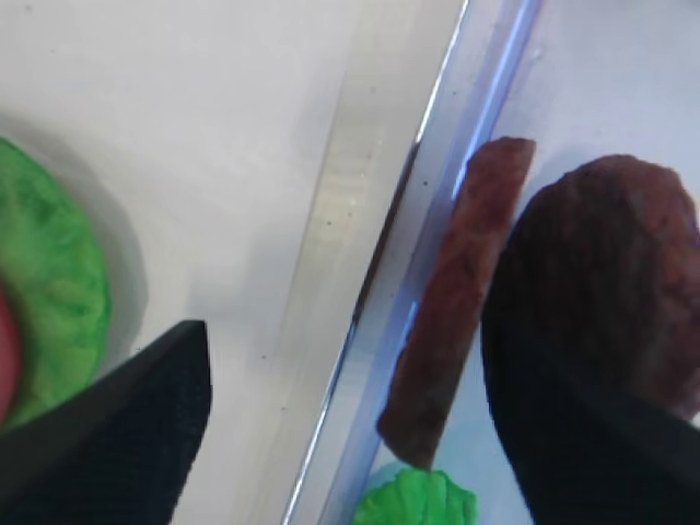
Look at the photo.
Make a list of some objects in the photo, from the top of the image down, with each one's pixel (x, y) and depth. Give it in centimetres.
- clear plastic bin: [584, 80], 18.9 cm
- dark brown meat: [603, 265], 13.1 cm
- green lettuce: [54, 279], 16.3 cm
- red tomato: [10, 348], 15.8 cm
- dark brown meat: [428, 371], 11.2 cm
- green broccoli: [416, 497], 19.7 cm

